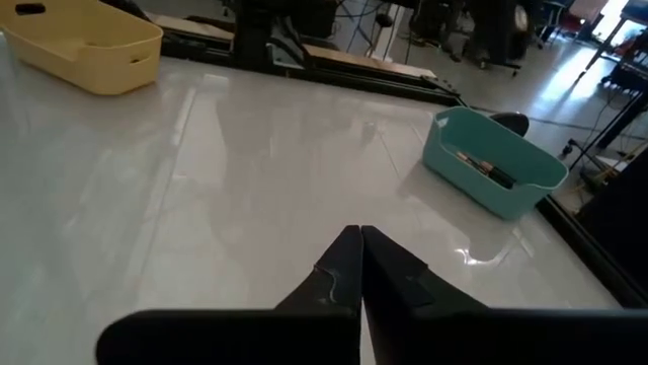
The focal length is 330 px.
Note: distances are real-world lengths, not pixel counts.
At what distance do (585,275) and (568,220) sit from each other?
7.1 centimetres

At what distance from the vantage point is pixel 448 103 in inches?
23.53

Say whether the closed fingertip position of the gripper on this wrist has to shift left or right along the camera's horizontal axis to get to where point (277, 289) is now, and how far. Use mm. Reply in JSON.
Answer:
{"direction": "left", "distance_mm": 46}

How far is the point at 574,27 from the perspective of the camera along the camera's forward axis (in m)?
4.743

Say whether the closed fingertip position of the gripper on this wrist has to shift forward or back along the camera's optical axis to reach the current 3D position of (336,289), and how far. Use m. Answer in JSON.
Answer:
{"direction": "back", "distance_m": 0.044}

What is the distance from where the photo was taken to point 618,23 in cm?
436.8

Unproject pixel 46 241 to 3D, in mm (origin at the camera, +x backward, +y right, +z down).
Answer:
(-224, -193, 39)

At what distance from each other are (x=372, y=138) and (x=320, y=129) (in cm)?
7.2

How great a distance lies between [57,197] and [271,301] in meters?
0.187

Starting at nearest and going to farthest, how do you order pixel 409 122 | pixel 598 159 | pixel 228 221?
pixel 228 221
pixel 409 122
pixel 598 159

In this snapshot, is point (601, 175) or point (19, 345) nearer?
point (19, 345)

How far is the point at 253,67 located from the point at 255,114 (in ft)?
0.428

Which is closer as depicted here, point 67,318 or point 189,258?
point 67,318

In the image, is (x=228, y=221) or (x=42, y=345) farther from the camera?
(x=228, y=221)

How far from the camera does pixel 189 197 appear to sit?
287mm

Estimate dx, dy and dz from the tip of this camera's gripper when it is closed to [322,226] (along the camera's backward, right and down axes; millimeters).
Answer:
(-190, -14, 20)

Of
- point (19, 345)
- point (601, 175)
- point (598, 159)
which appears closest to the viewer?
point (19, 345)

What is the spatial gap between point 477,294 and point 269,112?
12.43 inches

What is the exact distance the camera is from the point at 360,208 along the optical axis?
1.085 feet

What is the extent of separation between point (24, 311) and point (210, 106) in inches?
10.89

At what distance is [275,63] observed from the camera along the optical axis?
51.2 cm

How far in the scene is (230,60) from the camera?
1.635 feet

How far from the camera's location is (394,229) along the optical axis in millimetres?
319

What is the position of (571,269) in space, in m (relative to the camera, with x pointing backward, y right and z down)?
(-0.339, 0.255, 0.088)

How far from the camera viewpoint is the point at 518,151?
0.425m

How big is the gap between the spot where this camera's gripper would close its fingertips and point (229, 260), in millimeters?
167

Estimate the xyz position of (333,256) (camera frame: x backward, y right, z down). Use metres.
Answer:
(-0.082, 0.002, 0.018)
